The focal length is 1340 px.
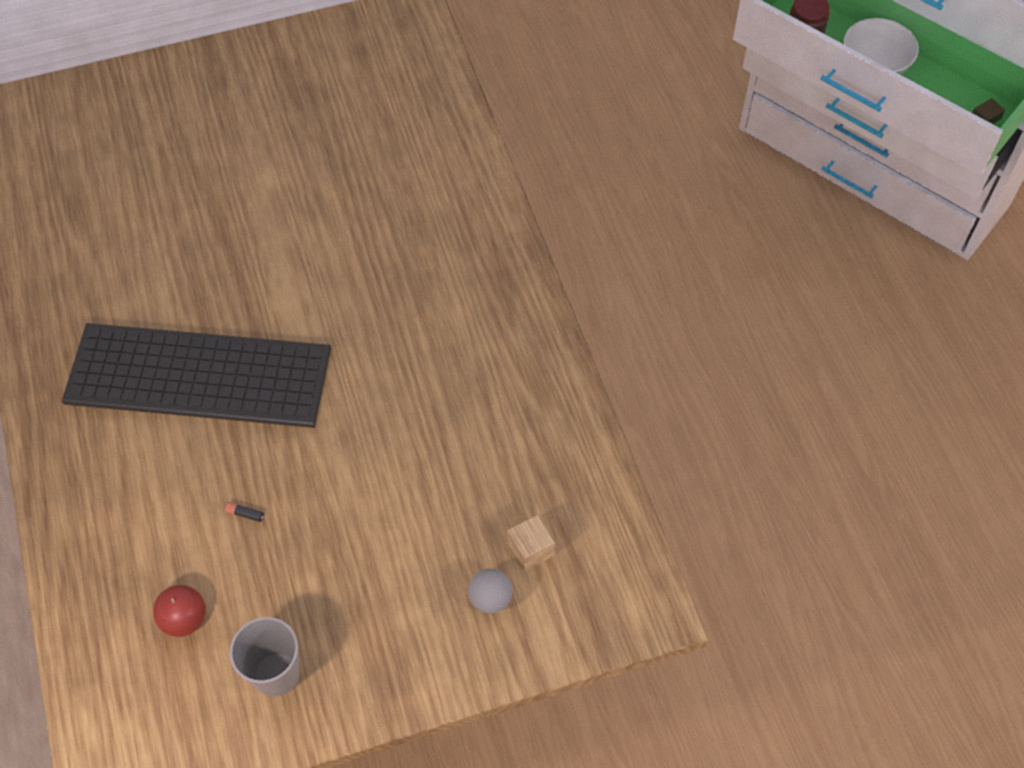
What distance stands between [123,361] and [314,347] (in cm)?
27.0

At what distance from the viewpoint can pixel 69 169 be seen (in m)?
2.087

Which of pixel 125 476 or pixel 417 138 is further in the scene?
pixel 417 138

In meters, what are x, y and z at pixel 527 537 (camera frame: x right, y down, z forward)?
(0.020, 0.198, 1.724)

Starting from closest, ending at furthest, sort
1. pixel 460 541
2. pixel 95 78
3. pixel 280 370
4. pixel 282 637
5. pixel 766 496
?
pixel 282 637, pixel 460 541, pixel 280 370, pixel 95 78, pixel 766 496

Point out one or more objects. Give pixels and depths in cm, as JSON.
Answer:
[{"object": "battery", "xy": [244, 512], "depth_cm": 177.9}, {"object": "cup", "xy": [266, 655], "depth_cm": 168.7}]

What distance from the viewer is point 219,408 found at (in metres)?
1.855

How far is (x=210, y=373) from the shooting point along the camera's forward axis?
1.886 metres

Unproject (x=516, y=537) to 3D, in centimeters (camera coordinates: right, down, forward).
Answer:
(0.6, 19.8, 172.4)

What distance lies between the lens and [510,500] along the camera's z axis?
1.800m

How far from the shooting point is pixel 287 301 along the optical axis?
196.2 centimetres

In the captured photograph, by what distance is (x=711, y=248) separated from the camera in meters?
3.001

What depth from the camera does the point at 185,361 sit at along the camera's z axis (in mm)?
1896

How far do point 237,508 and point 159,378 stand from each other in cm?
23.8

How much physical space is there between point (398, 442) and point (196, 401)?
0.945 ft

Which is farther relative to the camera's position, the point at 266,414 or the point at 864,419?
the point at 864,419

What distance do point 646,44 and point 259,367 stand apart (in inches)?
70.04

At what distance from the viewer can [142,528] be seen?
178.4 centimetres
